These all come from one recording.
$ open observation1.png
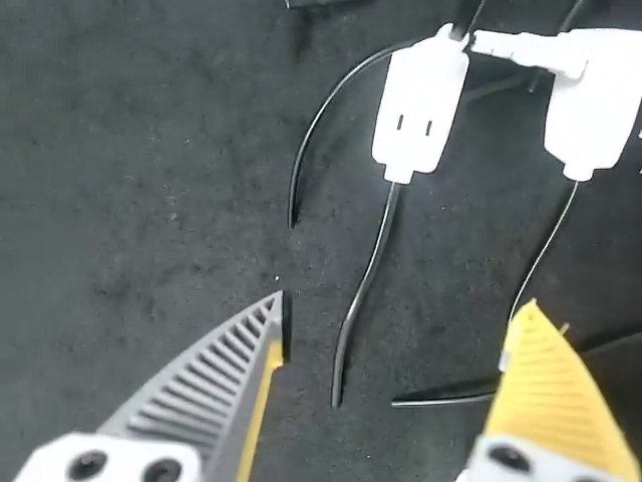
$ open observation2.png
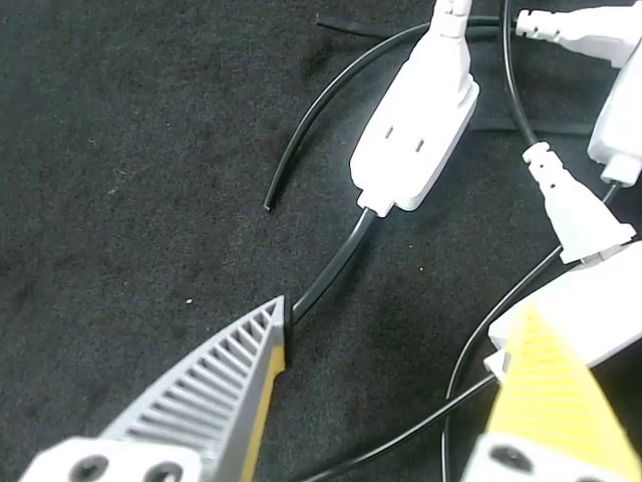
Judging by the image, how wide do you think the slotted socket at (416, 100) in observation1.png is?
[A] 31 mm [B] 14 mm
[A] 31 mm
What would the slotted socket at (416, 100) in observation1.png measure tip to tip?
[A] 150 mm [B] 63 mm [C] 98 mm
[B] 63 mm
